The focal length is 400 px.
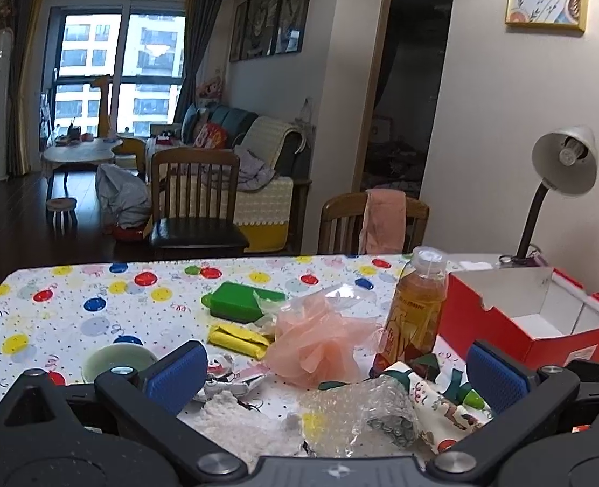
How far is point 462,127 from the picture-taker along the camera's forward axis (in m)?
1.253

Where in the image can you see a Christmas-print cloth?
(440,402)

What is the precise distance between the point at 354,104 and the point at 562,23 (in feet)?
5.095

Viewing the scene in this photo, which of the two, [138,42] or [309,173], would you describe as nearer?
[309,173]

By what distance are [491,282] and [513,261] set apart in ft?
1.000

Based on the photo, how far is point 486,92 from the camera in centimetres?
114.0

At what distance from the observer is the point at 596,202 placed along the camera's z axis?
822mm

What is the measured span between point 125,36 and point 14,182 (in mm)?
2099

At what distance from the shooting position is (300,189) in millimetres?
2330

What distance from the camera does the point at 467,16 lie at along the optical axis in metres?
1.160

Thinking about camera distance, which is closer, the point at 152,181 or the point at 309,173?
the point at 152,181

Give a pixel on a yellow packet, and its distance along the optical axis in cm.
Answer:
(237, 338), 53.8 cm

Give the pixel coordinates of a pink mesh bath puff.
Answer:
(318,341)

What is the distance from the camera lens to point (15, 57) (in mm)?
3363

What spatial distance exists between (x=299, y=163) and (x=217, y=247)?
35.19 inches

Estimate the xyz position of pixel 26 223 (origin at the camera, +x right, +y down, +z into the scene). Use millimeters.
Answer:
(-2220, -163, 2728)

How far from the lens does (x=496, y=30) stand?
1057mm

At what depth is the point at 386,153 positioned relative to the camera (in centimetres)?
388.8

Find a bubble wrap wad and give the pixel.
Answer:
(361, 415)

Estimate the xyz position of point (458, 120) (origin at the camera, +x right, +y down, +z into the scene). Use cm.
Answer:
(54.1, -42.6, 127.2)

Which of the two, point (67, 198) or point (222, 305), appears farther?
point (67, 198)

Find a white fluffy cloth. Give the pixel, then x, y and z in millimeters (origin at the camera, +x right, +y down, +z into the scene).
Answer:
[242,419], at (-67, 195, 417)

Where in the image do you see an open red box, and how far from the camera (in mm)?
[537,315], 702 mm
